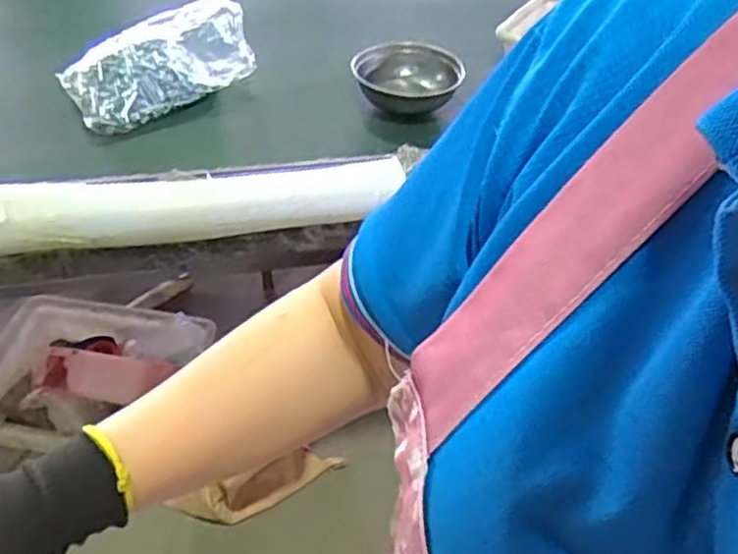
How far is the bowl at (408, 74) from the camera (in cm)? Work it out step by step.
Edge pixels: (351, 72), (466, 72)
Real size ≈ 16.4 cm
Apparent size = 466 - 351 = 115 px
Focal length ≈ 740 px
Distance from the camera = focal length × real size / apparent size = 740 × 16.4 / 115 = 105.5 cm
